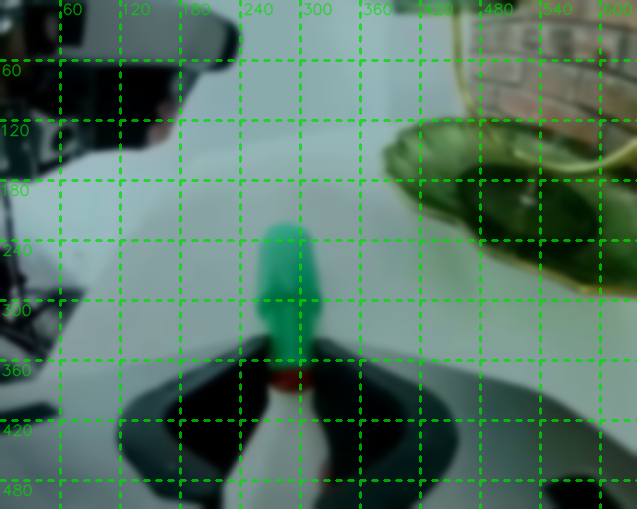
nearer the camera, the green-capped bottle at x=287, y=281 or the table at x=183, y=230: the green-capped bottle
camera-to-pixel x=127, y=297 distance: 16.8 centimetres
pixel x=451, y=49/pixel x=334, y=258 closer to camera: pixel x=334, y=258
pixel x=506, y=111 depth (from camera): 36.7 centimetres
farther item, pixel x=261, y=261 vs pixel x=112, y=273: pixel x=112, y=273
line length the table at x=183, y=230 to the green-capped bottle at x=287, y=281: 16.0 centimetres
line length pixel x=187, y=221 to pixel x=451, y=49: 62.7 centimetres
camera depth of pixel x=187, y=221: 23.9 centimetres
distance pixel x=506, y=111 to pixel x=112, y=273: 66.1 centimetres
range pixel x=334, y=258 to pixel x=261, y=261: 5.9 centimetres
